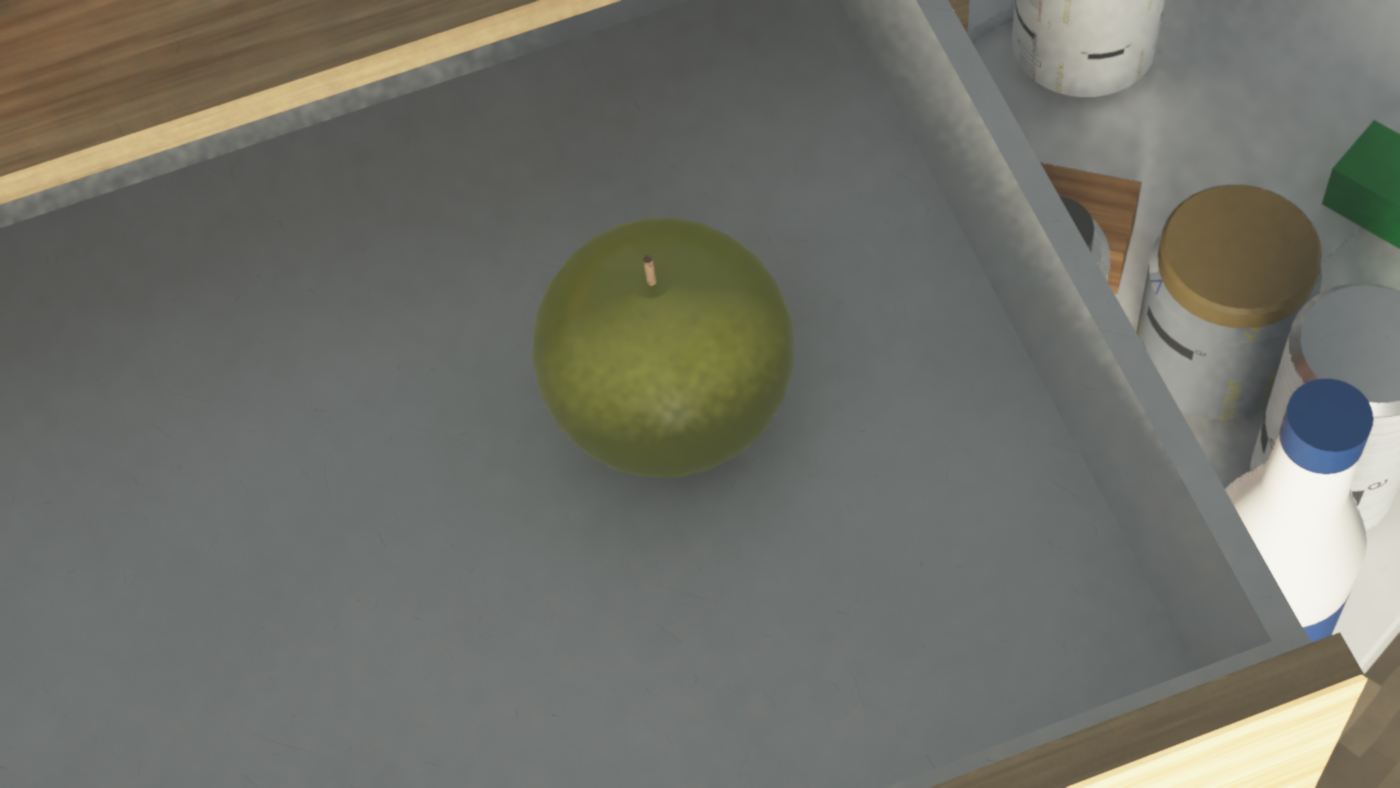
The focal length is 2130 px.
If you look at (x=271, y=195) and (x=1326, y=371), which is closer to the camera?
(x=271, y=195)

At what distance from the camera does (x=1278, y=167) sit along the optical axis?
1086mm

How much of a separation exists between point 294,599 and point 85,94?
0.145 meters

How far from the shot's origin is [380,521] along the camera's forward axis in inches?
23.11

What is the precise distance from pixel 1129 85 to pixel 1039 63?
0.050 meters

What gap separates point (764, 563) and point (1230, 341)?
0.442m

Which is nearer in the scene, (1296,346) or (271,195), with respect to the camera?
(271,195)

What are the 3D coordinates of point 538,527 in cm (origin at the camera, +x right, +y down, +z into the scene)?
(-4.4, 3.6, 58.2)

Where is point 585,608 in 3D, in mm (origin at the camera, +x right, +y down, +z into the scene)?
(-31, 57, 569)

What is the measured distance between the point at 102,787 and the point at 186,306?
149 mm

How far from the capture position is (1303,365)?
0.890 metres

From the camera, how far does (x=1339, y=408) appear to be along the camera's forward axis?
0.754 metres

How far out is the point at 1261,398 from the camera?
3.273 feet

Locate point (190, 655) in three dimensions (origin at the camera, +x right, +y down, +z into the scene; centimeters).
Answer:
(-13.6, 7.0, 57.1)

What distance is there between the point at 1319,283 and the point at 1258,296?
4.1 centimetres

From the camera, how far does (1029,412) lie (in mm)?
589

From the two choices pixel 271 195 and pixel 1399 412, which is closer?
pixel 271 195

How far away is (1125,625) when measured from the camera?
1.819 ft

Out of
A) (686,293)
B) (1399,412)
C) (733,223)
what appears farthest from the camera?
(1399,412)

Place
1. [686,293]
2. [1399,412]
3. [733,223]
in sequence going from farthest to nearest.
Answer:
1. [1399,412]
2. [733,223]
3. [686,293]

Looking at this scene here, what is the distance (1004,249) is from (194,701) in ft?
0.819

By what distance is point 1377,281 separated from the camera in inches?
41.31

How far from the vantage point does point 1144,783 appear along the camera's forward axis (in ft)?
1.533
